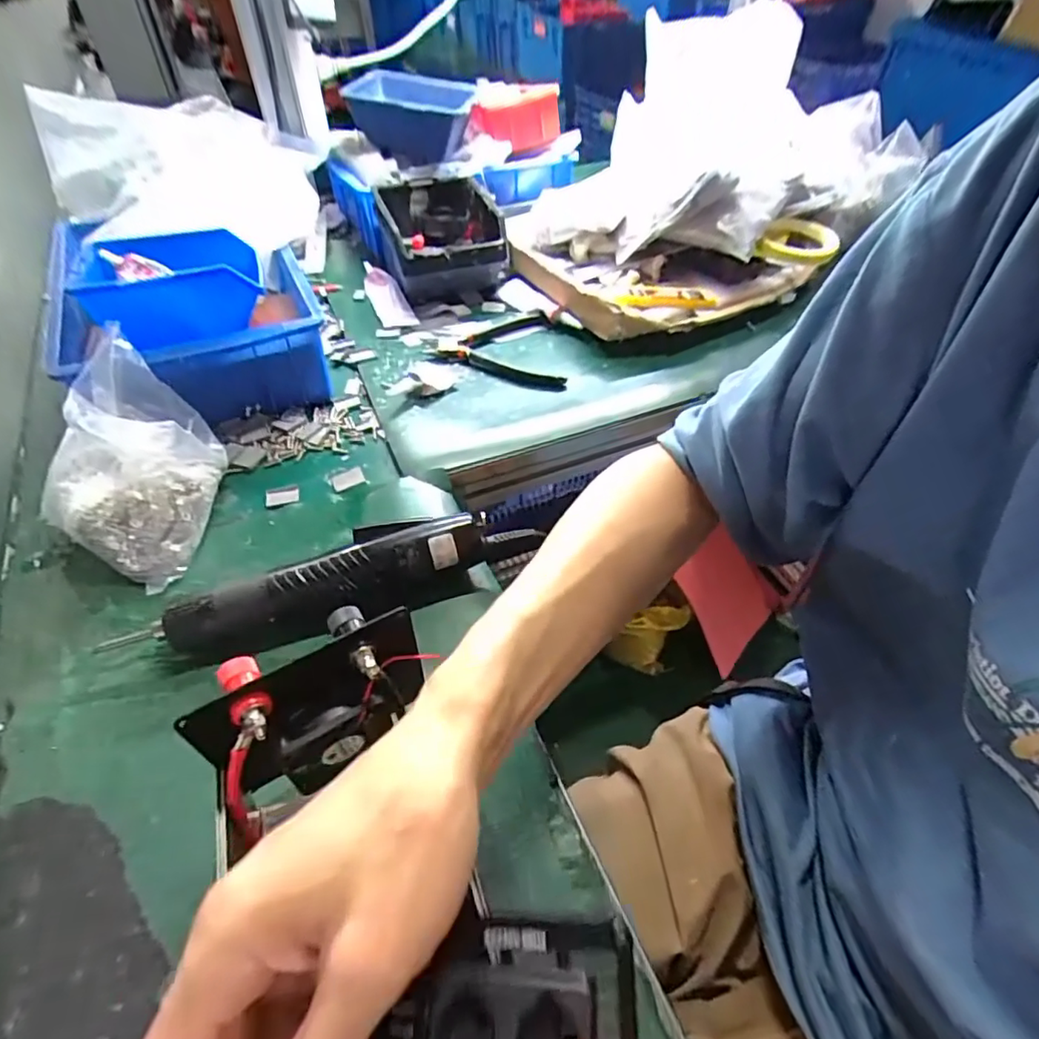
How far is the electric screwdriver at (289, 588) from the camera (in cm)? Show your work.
Edge pixels: (98, 650), (483, 536)
Actual span across the view ≈ 25.4 cm
Span in the image = sqrt((483 - 98)^2 + (650 - 536)^2) = 402 px
Focal length ≈ 580 px
Depth = focal length * actual span / span in the image = 580 * 25.4 / 402 = 36.6 cm
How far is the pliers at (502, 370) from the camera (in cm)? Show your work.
Edge pixels: (434, 353), (566, 384)
Actual span across the view ≈ 13.7 cm
Span in the image = sqrt((566 - 434)^2 + (384 - 353)^2) = 136 px
Depth = focal length * actual span / span in the image = 580 * 13.7 / 136 = 58.4 cm
